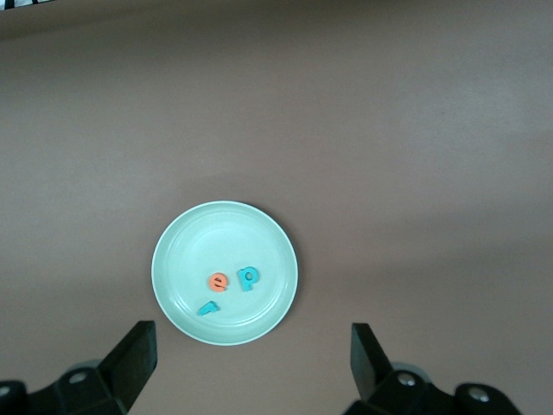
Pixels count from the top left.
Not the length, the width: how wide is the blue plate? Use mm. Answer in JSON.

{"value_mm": 199}

